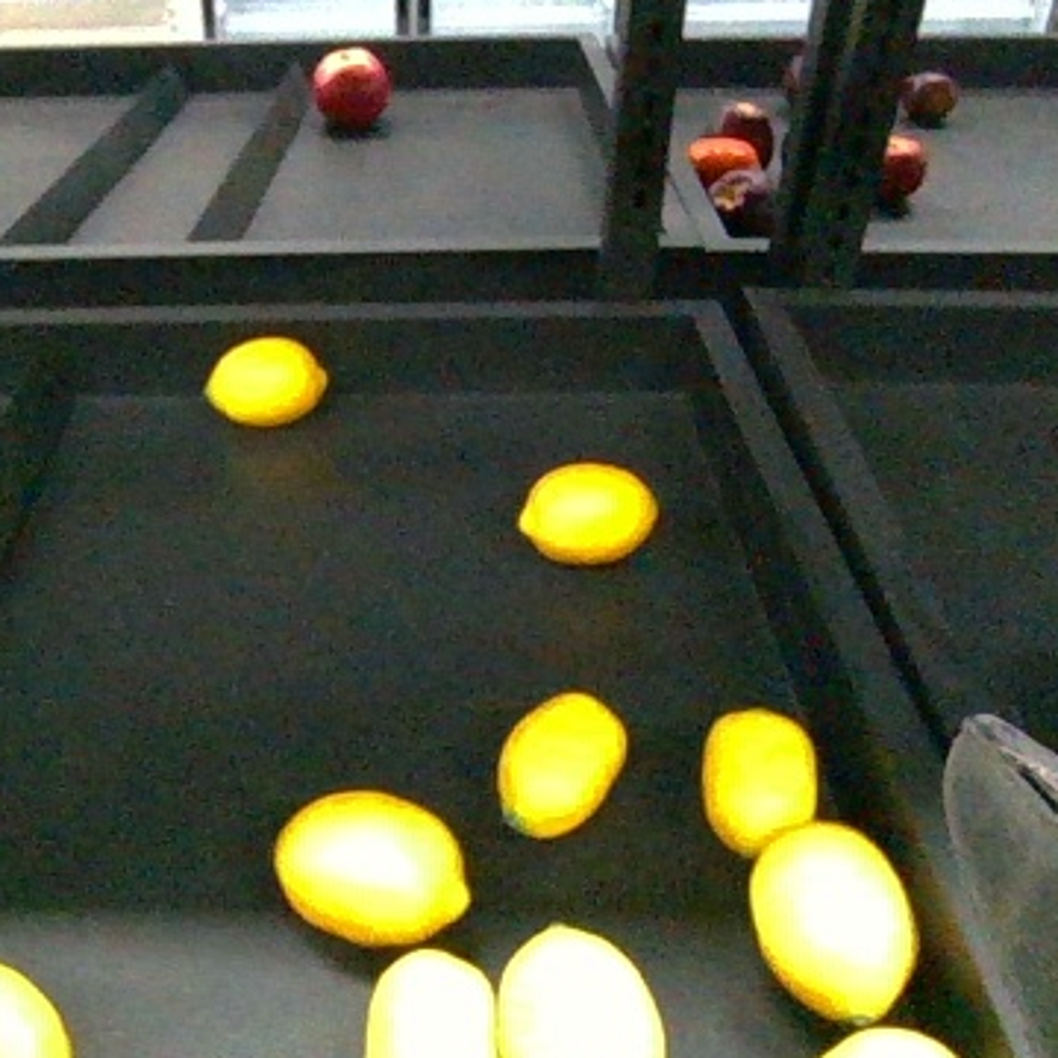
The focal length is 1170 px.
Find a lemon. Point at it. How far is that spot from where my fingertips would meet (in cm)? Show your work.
Where the fingertips would meet: at (463, 753), depth ≈ 10.0 cm
Lemon: at (830, 909), depth ≈ 49.8 cm
Ahead = object depth - fingertip depth = 49.8 - 10.0 = 39.8 cm
Right of the fingertips ≈ 18.8 cm
Down from the fingertips ≈ 15.7 cm
Straight-line distance = √(ahead² + right² + down²) = √(39.8² + 18.8² + 15.7²) = 46.7 cm
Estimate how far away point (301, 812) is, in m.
0.576
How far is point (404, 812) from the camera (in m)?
0.557
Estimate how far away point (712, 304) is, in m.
0.936
